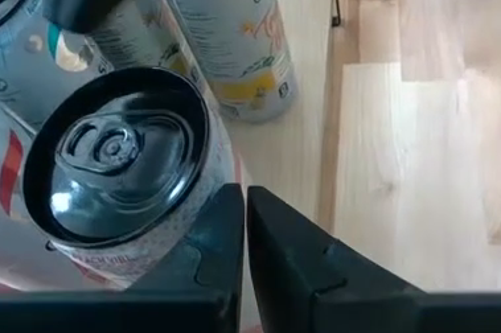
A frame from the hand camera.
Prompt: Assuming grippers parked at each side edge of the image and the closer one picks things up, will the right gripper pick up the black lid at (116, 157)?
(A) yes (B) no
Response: B

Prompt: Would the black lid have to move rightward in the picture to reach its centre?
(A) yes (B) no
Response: A

